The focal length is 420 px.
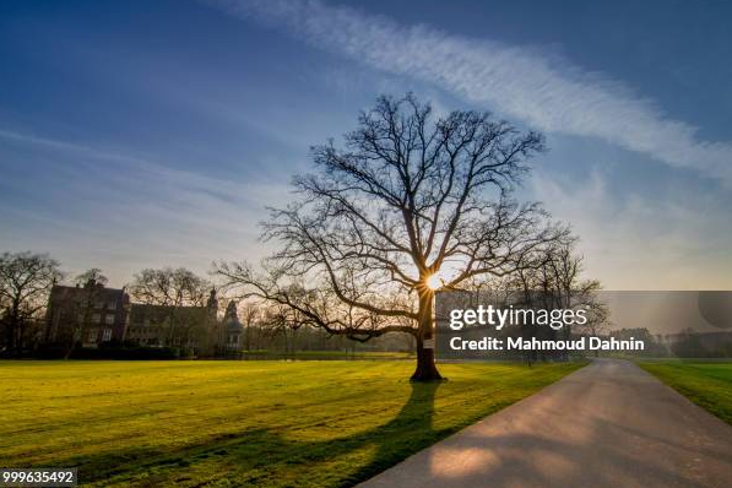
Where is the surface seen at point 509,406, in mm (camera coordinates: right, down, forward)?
(4399, 4993, 12917)

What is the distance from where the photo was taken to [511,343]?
187 ft

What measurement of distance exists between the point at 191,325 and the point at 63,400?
2430 inches

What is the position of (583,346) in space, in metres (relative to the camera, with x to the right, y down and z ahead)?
(34.46, 16.34, 66.87)

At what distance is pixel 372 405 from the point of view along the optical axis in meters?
13.0

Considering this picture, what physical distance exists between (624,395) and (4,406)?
21.1m

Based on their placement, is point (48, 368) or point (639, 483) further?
point (48, 368)

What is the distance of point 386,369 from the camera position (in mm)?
32635

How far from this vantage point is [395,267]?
877 inches

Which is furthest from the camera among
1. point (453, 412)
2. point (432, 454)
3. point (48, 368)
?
point (48, 368)

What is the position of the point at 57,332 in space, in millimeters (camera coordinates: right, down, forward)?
(-48206, 13972, 66213)

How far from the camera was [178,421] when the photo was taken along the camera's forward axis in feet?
33.3

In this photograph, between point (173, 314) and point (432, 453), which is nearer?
point (432, 453)

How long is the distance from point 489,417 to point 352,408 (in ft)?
12.6

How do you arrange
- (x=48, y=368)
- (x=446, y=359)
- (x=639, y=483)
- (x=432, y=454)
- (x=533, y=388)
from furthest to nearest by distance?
(x=446, y=359) > (x=48, y=368) > (x=533, y=388) > (x=432, y=454) > (x=639, y=483)

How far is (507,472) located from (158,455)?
551 centimetres

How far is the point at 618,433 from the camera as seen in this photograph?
9007 mm

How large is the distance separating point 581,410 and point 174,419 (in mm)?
11179

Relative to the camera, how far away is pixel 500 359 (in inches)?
2452

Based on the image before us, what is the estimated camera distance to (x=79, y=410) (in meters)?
11.8

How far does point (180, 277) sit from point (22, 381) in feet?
185

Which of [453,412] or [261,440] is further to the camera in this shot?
[453,412]

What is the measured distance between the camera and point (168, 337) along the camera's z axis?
241 feet
